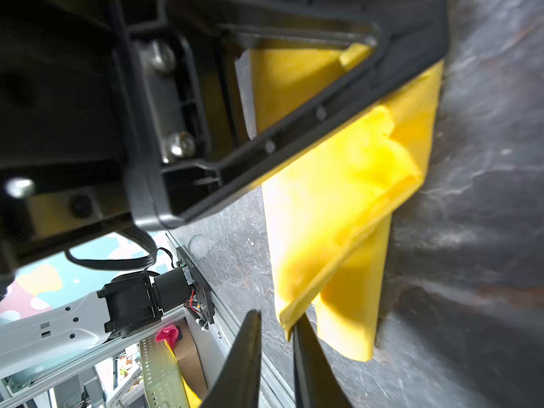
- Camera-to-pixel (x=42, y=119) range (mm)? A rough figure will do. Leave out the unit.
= 47
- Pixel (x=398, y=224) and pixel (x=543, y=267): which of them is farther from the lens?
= pixel (x=398, y=224)
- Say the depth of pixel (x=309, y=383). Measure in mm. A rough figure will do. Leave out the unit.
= 62
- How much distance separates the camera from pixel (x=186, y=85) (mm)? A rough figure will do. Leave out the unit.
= 63
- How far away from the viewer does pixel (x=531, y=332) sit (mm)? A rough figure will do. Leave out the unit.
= 58
